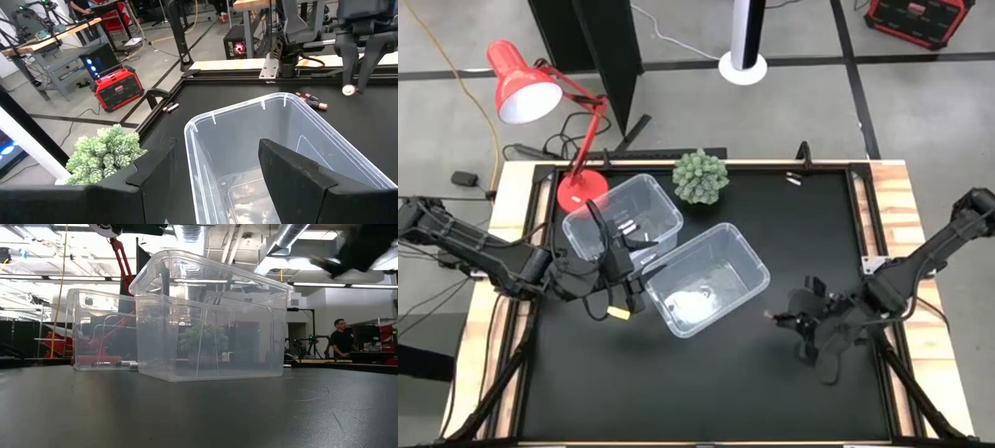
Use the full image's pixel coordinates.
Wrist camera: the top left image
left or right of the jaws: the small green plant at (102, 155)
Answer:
left
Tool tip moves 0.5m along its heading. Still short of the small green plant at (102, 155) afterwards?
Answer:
no
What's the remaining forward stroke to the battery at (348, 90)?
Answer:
0.218m
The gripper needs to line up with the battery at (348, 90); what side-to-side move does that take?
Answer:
right 0.226m
